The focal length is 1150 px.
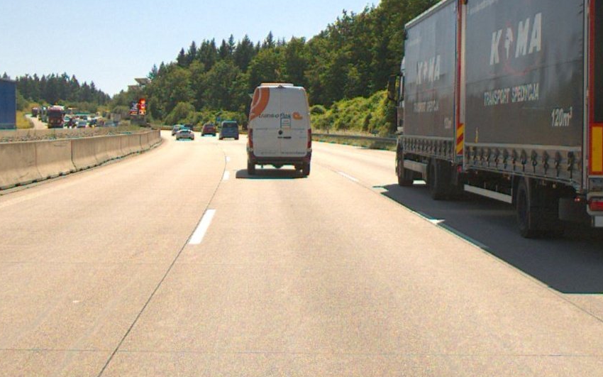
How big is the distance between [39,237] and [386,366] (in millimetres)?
9315

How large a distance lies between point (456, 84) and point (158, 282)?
10.8m

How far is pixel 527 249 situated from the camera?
15.1 meters

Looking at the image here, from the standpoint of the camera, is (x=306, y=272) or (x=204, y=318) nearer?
(x=204, y=318)

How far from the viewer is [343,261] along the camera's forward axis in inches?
531

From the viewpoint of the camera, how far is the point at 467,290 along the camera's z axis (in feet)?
36.5

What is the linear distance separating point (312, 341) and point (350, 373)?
111cm

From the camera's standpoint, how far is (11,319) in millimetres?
9197

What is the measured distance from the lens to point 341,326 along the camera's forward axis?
29.8ft

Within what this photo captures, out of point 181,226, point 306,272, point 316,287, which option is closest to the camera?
point 316,287

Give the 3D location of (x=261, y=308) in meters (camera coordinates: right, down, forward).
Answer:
(-0.35, 0.98, 9.95)

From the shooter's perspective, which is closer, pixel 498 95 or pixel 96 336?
pixel 96 336

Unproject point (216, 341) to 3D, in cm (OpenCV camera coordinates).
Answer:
(-61, 105, 836)

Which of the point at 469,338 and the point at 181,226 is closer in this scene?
the point at 469,338

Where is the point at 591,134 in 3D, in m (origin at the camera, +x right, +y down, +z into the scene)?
(3.30, -0.59, 13.03)

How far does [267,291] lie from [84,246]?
15.2 feet

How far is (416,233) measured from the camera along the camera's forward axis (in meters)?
17.0

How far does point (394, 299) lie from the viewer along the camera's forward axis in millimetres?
10501

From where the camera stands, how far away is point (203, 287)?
11221mm

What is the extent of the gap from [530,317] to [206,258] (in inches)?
202

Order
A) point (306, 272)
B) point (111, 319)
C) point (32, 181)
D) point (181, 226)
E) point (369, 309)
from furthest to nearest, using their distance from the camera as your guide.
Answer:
1. point (32, 181)
2. point (181, 226)
3. point (306, 272)
4. point (369, 309)
5. point (111, 319)

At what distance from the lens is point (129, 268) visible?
12.6 metres

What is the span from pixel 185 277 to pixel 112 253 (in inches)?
93.3
